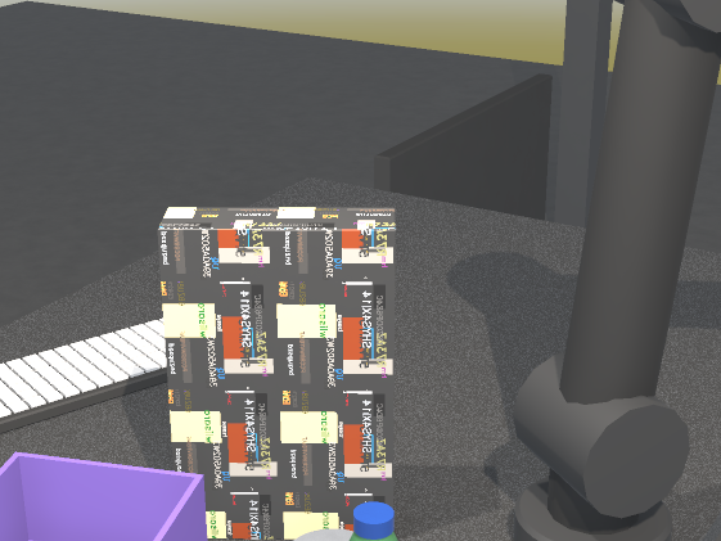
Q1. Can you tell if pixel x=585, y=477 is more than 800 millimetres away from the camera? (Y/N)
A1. Y

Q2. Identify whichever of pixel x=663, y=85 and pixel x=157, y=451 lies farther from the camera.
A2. pixel x=157, y=451

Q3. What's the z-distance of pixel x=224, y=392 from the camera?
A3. 1074 millimetres

